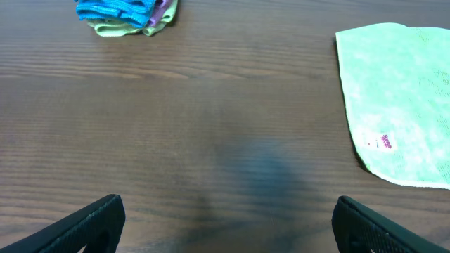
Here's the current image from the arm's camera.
### Please tell me how far I should go up or down in the gripper's frame to center on the lime-green cloth seen at (394, 55). Give it in m.
up: 0.018

### Looking at the gripper, is the lime-green cloth seen at (394, 55) off to its left or its right?
right

### What planar move lines the claw up with the purple cloth seen at (159, 11), no forward motion? Give it in m.
left: 0.104 / up: 0.078

### How far past the fingertips, in the pointing direction, is the purple cloth seen at (159, 11)? Give it in m.
0.327

